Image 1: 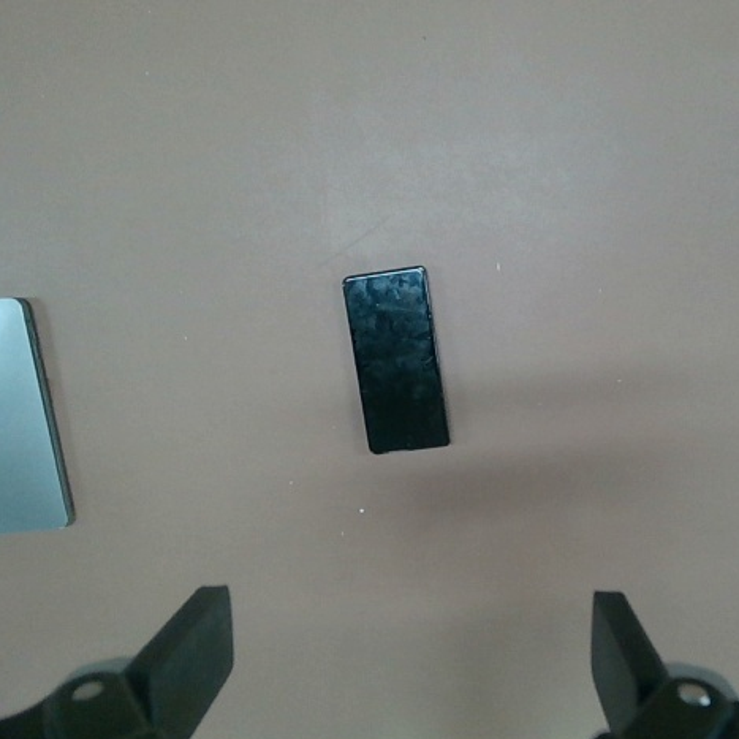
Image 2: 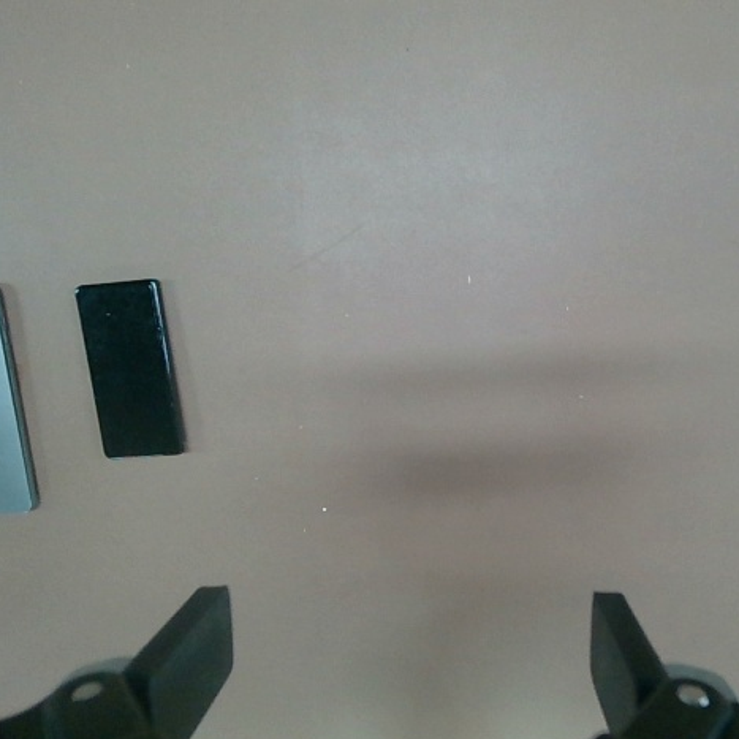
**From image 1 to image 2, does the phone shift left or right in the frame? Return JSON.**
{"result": "left"}

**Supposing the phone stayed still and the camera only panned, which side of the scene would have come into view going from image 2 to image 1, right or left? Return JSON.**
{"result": "left"}

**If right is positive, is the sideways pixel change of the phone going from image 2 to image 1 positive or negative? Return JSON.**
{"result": "positive"}

